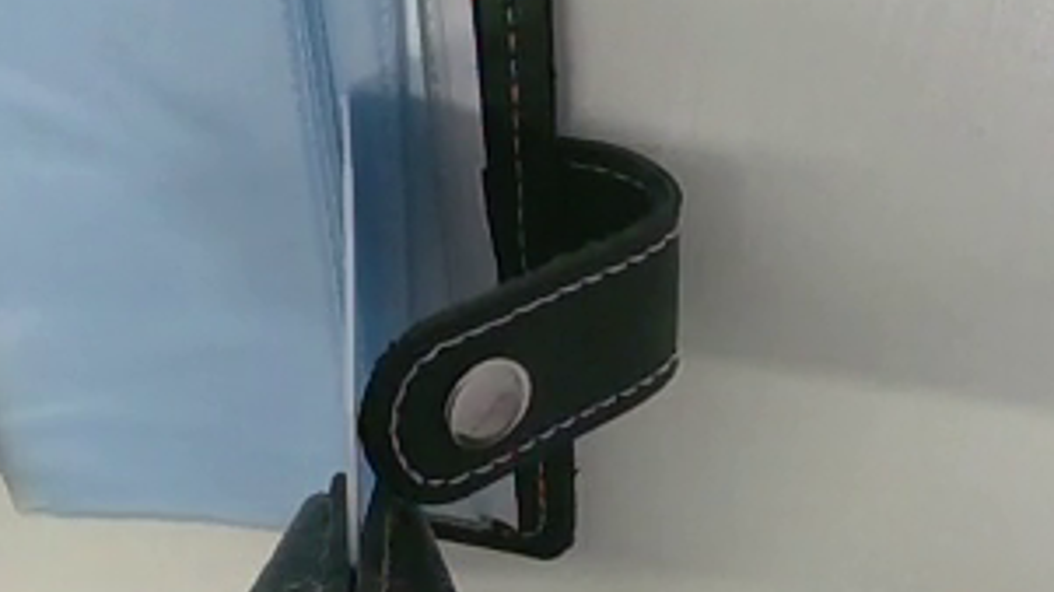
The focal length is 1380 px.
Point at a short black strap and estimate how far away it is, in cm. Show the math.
Location: (572, 338)
Edges: (418, 497), (675, 187)
Span in pixels = sqrt((675 - 418)^2 + (497 - 187)^2) = 403 px
True span: about 4.1 cm
Depth = focal length * true span / span in pixels = 1380 * 4.1 / 403 = 14.0 cm
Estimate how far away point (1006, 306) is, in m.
0.146
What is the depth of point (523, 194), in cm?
15.3
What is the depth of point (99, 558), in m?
0.226
